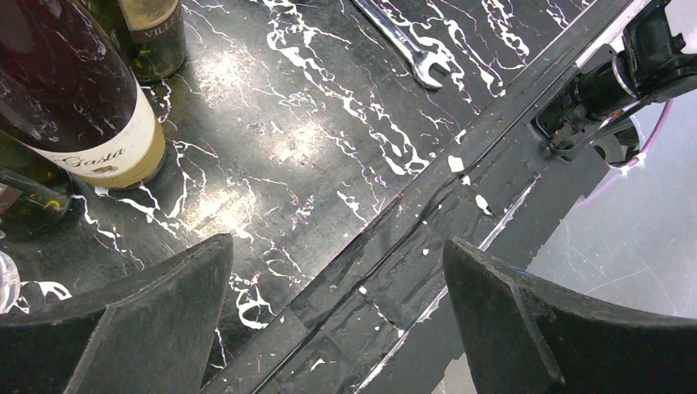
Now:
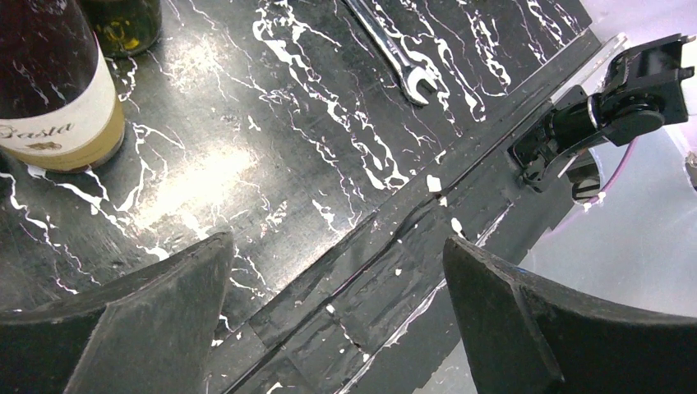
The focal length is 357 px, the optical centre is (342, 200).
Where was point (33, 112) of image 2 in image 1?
[93, 143]
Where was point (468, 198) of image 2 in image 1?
[491, 174]
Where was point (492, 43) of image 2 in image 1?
[506, 16]
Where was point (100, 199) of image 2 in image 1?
[153, 209]
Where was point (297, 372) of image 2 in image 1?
[337, 349]
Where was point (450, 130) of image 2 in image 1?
[467, 109]
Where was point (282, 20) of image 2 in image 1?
[293, 27]
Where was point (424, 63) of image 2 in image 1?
[435, 47]
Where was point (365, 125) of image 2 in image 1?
[381, 116]
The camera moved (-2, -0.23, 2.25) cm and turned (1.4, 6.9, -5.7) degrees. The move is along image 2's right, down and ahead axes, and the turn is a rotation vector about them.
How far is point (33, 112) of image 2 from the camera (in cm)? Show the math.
Same point in image 1: (93, 143)
Lens distortion: small
Without the rotation = (93, 143) rotated by (-1.4, -6.9, 5.7) degrees = (32, 118)
Shift in y = 118 - 112 = 6 px, too small to triangulate
Depth ≈ 16.8 cm
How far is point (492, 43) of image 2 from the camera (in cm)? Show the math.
Same point in image 1: (506, 16)
Lens distortion: small
Without the rotation = (506, 16) rotated by (-1.4, -6.9, 5.7) degrees = (471, 49)
Shift in x = 471 - 492 = -21 px
Pixels from centre = 471 - 342 = 129 px
Depth = (focal length × move right - pixels from centre × move ahead) / shift = (357 × (-2) - 129 × 2.25) / (-21) = (-714 - 290.25) / (-21) = -1004.25 / (-21) = 47.8 cm
